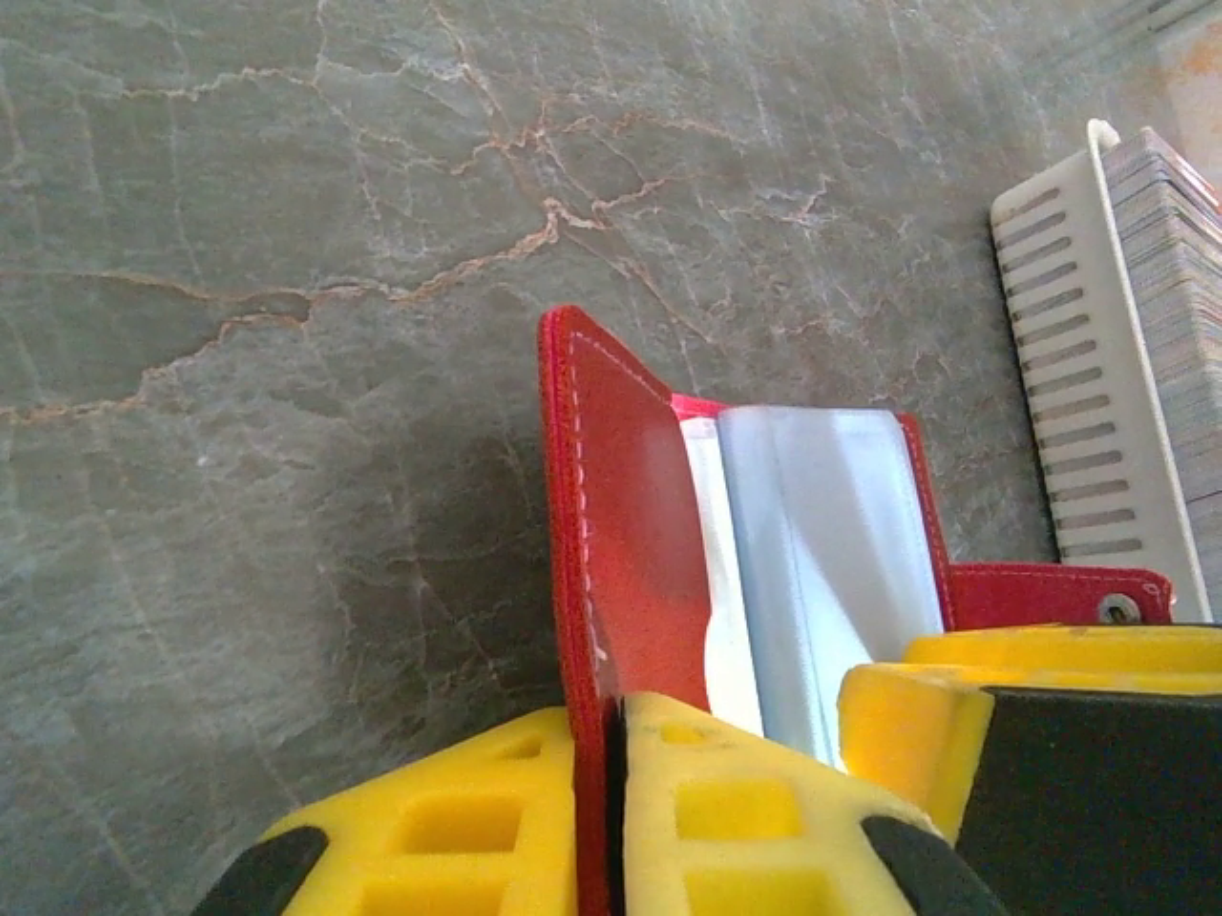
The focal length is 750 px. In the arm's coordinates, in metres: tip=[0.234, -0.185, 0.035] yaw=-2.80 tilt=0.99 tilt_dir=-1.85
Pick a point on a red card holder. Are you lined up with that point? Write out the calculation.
Red card holder: at (631, 516)
Spot straight below the gripper: (495, 730)
Error right in the image ≈ 0.005 m
Error up in the image ≈ 0.029 m
Image right, in the arm's axes = (cos(yaw), sin(yaw)) = (cos(-2.80), sin(-2.80)) = (-0.942, -0.335)
Image up, in the arm's axes = (-sin(yaw), cos(yaw)) = (0.335, -0.942)
Move = error right × image right + error up × image up = 0.005 × (-0.942, -0.335) + 0.029 × (0.335, -0.942) = (0.005, -0.029) m
Goal = tip + move = (0.234, -0.185) + (0.005, -0.029) = (0.239, -0.214) m
Length of the move = √(0.005² + (-0.029)²) = 0.029 m
Lined up (within 0.02 m)? 0.029 ≥ 0.02, so no
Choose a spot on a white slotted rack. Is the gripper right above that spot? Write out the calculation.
White slotted rack: at (1070, 363)
Spot straight below the gripper: (495, 730)
Error right in the image ≈ 0.212 m
Error up in the image ≈ 0.112 m
Image right, in the arm's axes = (cos(yaw), sin(yaw)) = (cos(-2.80), sin(-2.80)) = (-0.942, -0.335)
Image up, in the arm's axes = (-sin(yaw), cos(yaw)) = (0.335, -0.942)
Move = error right × image right + error up × image up = 0.212 × (-0.942, -0.335) + 0.112 × (0.335, -0.942) = (-0.162, -0.177) m
Goal = tip + move = (0.234, -0.185) + (-0.162, -0.177) = (0.072, -0.362) m
Length of the move = √((-0.162)² + (-0.177)²) = 0.240 m
Lined up (within 0.02 m)? 0.240 ≥ 0.02, so no
